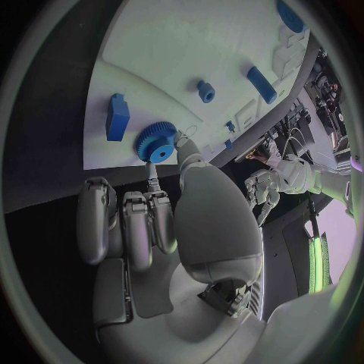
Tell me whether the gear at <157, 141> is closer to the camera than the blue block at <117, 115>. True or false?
False.
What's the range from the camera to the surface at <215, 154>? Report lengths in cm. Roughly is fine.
35 cm.
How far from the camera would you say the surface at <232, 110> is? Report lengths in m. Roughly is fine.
0.16 m.
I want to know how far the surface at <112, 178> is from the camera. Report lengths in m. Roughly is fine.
0.16 m.
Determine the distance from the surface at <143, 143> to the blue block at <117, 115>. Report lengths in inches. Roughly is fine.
2 in.
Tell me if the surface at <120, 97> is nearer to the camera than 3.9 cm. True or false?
False.
